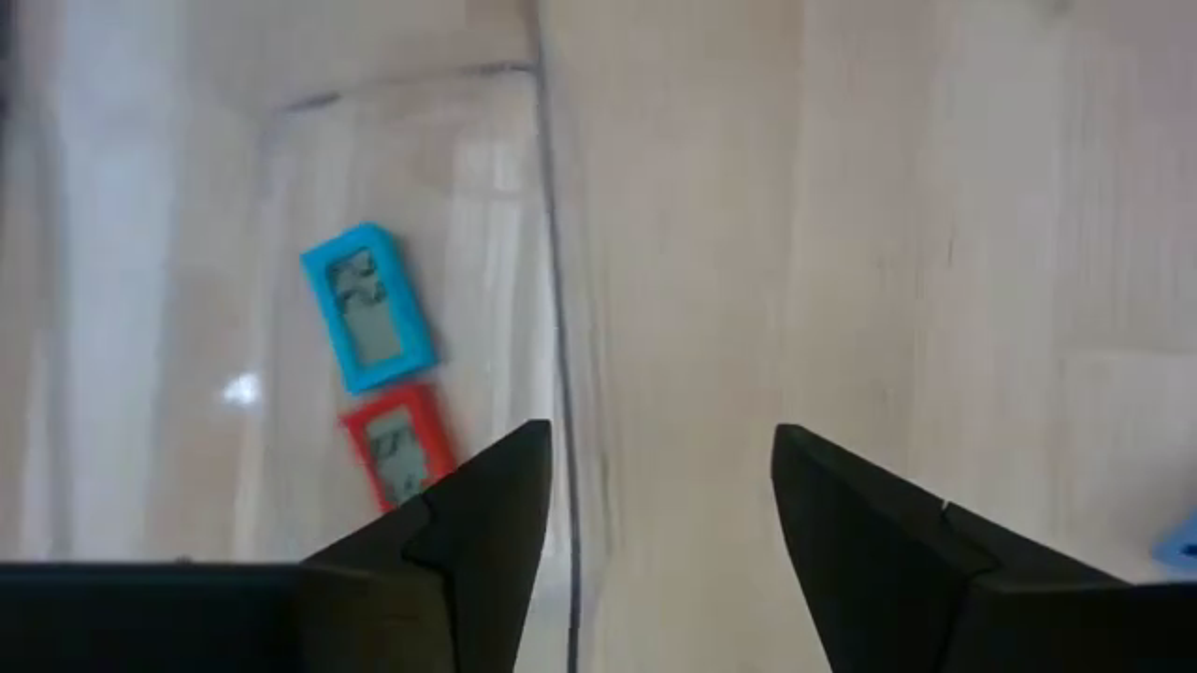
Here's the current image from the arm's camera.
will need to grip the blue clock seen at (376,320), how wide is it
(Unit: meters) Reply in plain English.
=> The physical width of the blue clock seen at (376,320) comes out to 0.036 meters.
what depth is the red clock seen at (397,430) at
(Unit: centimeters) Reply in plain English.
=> The red clock seen at (397,430) sits 24.0 centimeters from the camera.
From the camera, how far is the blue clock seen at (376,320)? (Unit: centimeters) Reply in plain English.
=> Relative to the camera, the blue clock seen at (376,320) sits at a depth of 24.3 centimeters.
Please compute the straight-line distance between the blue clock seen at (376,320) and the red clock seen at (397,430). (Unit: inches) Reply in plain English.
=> From the blue clock seen at (376,320) to the red clock seen at (397,430) it is 1.8 inches.
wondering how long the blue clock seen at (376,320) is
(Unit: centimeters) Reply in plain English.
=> The actual length of the blue clock seen at (376,320) is close to 6.2 centimeters.
